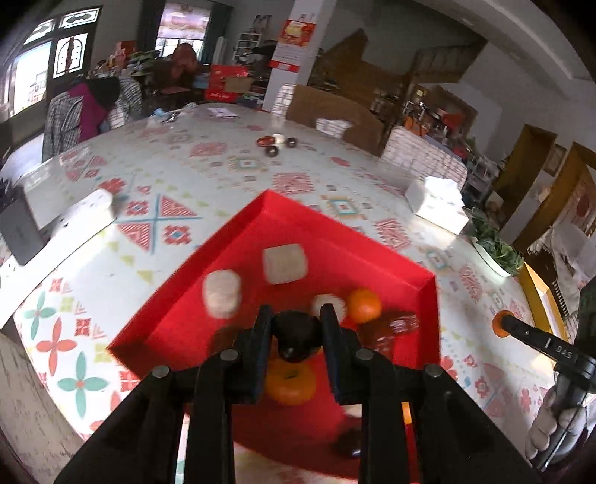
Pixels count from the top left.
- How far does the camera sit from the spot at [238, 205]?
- I'd say 285 mm.
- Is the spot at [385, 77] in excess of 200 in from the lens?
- no
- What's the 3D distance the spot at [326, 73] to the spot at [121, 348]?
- 4140 mm
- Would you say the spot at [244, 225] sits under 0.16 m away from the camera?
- no
